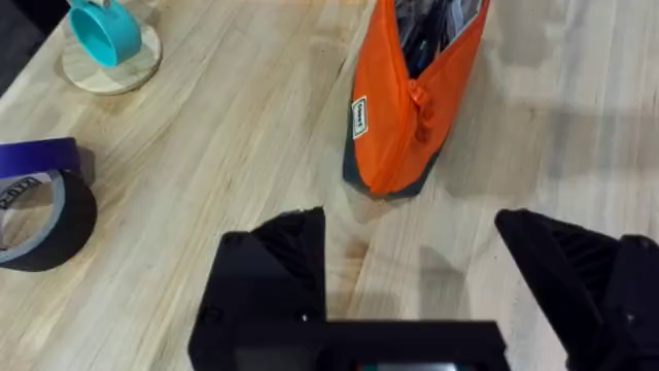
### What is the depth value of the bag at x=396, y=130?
roughly 29.3 centimeters

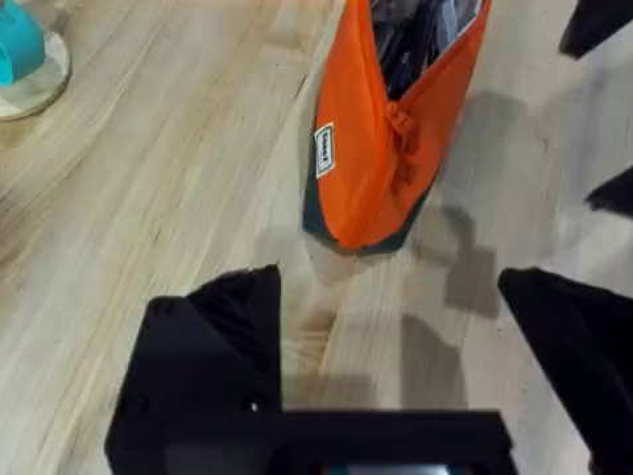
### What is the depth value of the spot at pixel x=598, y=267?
roughly 38.0 centimeters

